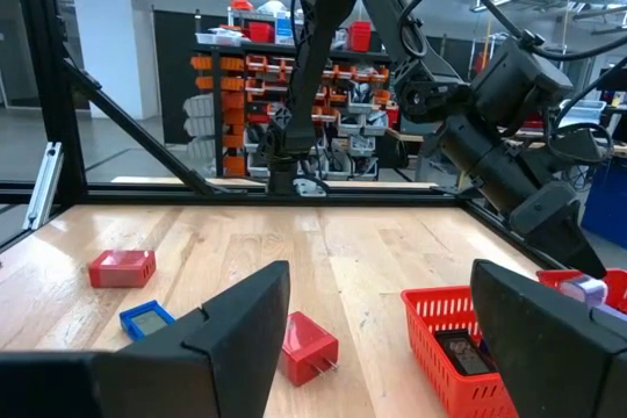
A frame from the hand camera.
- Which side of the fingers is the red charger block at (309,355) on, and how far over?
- Left by 0.039 metres
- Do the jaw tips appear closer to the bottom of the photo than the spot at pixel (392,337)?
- No
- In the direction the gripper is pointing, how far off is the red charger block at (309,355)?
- 0.149 metres
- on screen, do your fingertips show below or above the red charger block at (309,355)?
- Above
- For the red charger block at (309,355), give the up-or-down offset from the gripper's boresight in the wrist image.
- Down by 0.163 metres
